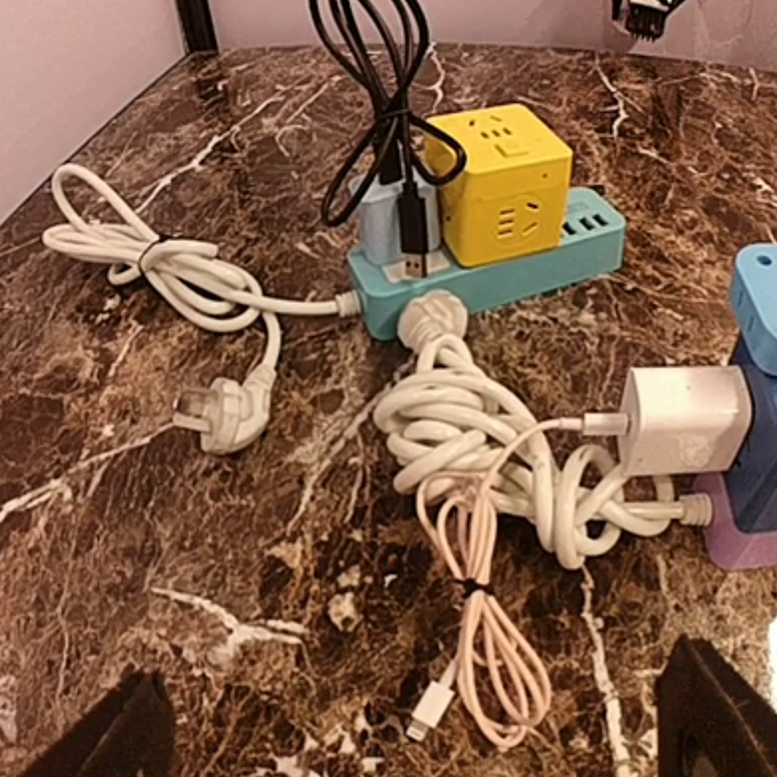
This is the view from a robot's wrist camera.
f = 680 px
Operator: Which is closer to the robot gripper's fingertips: the yellow cube at (505, 205), or the teal power strip?
Robot: yellow cube
Operator: Relative to the plug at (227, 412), is the gripper on the right or the left in this photo?
Robot: right
Operator: Should the teal power strip go down or up in the frame in order to reach the plug?
Robot: down
Operator: Would the gripper's fingertips stop short of the plug on a forward move of 0.1 meters? Yes or no?
Robot: Yes
